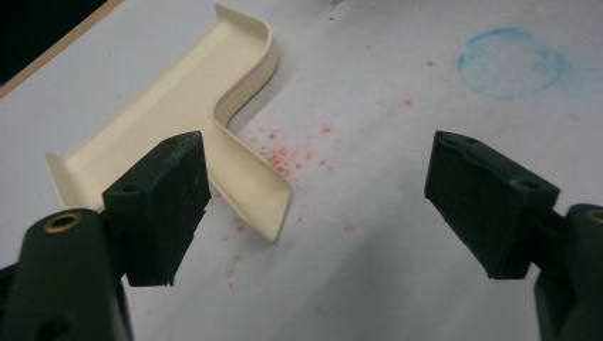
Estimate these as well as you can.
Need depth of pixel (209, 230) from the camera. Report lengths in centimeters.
Roughly 16.6 centimeters from the viewpoint.
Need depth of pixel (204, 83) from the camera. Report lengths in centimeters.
Roughly 23.0 centimeters from the viewpoint.
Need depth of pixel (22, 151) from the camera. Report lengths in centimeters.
Roughly 26.6 centimeters from the viewpoint.
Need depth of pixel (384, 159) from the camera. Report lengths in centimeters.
Roughly 15.4 centimeters from the viewpoint.
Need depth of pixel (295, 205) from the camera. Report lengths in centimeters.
Roughly 15.7 centimeters from the viewpoint.
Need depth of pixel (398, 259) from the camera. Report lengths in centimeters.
Roughly 13.0 centimeters from the viewpoint.
